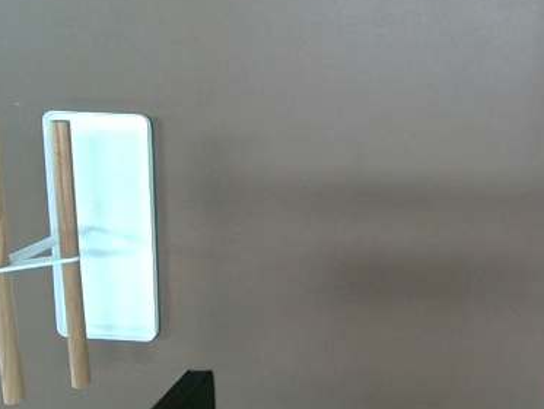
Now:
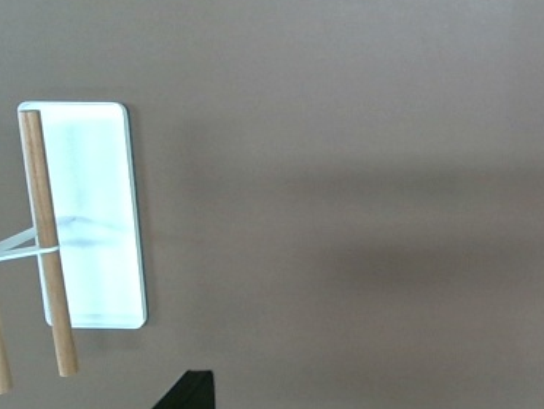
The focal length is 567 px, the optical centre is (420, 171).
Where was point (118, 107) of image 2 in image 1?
[143, 120]
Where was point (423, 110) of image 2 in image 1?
[445, 134]
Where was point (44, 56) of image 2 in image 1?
[71, 66]
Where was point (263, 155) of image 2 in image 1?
[284, 172]
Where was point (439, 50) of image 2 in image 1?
[464, 76]
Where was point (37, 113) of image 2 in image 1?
[67, 123]
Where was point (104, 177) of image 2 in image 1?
[124, 188]
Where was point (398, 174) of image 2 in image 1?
[418, 196]
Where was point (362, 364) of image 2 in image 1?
[372, 385]
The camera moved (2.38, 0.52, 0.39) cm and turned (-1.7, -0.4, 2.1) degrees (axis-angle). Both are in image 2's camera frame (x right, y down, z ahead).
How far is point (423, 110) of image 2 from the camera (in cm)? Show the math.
Match in image 1: (445, 134)
Lens distortion: small
Corrected for the turn = (445, 134) rotated by (1.7, 0.4, -2.1) degrees = (447, 116)
Disparity in x = 447 - 423 = 24 px
Pixels from centre = 447 - 420 = 27 px
Depth = (focal length * move right - pixels from centre * move ahead) / disparity = (567 * 2.38 - 27 * 0.39) / 24 = (1349.46 - 10.53) / 24 = 1338.93 / 24 = 55.8 cm
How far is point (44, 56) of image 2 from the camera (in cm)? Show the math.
Match in image 1: (71, 66)
Lens distortion: small
Corrected for the turn = (71, 66) rotated by (1.7, 0.4, -2.1) degrees = (71, 62)
Disparity in x = 71 - 44 = 27 px
Pixels from centre = 71 - 420 = -349 px
Depth = (focal length * move right - pixels from centre * move ahead) / disparity = (567 * 2.38 - (-349) * 0.39) / 27 = (1349.46 - (-136.11)) / 27 = 1485.57 / 27 = 55.0 cm
